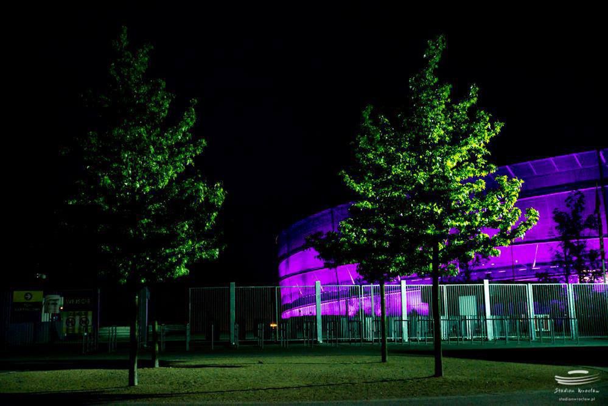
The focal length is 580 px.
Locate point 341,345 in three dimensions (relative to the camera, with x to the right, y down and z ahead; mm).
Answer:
(1547, 5837, 23703)

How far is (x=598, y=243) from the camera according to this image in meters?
42.3

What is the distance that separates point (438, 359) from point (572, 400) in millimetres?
3602

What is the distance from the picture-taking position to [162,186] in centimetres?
1254

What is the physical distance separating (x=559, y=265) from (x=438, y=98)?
28729 millimetres

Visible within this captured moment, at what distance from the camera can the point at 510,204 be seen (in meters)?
13.0

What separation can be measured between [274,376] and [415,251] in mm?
4235

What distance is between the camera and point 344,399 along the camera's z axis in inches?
380

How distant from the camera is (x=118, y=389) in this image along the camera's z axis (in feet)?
36.1

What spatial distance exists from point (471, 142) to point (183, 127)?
6.51m

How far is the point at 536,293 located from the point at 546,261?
696 inches

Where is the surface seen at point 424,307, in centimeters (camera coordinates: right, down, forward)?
(566, 488, 2714)

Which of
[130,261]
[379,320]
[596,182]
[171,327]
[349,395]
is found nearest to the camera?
[349,395]

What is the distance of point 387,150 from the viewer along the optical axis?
1390 cm

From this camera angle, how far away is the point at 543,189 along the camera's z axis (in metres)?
44.2

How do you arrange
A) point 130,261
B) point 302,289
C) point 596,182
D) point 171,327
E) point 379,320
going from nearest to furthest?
point 130,261 < point 379,320 < point 302,289 < point 596,182 < point 171,327

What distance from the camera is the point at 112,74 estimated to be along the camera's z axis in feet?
41.0

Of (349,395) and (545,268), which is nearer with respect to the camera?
(349,395)

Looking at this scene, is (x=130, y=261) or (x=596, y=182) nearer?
(x=130, y=261)

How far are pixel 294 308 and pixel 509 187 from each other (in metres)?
21.1

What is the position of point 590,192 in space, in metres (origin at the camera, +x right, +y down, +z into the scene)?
(21.44, -0.77, 43.25)

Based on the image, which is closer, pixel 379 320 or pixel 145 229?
pixel 145 229

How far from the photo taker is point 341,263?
1587 cm
